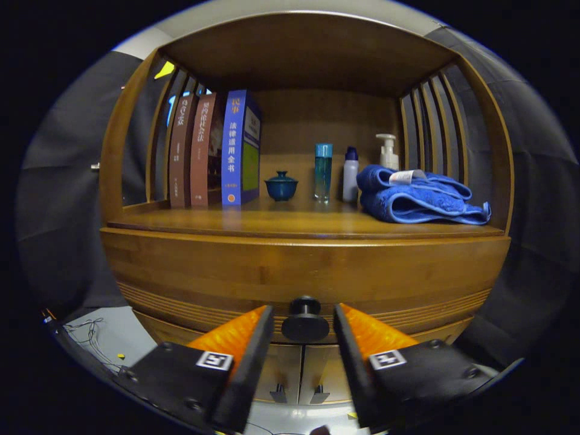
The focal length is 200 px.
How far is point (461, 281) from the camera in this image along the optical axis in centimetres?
15.0

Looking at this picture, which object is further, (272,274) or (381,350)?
(272,274)

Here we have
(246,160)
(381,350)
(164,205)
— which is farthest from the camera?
(246,160)

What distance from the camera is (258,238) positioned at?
0.533 feet

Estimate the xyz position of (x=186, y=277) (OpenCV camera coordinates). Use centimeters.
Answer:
(-10.1, 6.5, 16.6)

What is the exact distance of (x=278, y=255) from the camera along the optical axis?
155mm

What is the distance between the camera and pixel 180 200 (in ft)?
1.111

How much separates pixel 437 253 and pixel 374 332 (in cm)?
11.5

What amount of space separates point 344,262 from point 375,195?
0.141 metres

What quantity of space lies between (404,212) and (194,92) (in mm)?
520

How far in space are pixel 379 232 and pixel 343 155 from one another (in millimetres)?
400

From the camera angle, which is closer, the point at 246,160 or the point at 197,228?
the point at 197,228

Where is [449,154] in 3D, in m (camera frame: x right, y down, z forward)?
(0.311, -0.149, 0.279)

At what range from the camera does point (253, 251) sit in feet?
0.510

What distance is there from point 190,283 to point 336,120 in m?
0.541

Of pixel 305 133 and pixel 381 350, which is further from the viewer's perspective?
pixel 305 133

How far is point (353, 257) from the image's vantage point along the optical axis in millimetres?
151

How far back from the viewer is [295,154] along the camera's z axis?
1.680ft

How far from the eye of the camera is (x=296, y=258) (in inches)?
6.08

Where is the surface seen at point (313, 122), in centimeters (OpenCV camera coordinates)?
(6.1, -30.2, 48.6)

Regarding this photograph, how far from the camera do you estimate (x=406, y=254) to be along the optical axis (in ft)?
0.485

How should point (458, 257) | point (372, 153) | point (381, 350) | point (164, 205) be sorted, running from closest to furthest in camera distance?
point (381, 350) < point (458, 257) < point (164, 205) < point (372, 153)

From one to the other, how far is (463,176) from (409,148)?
0.782ft
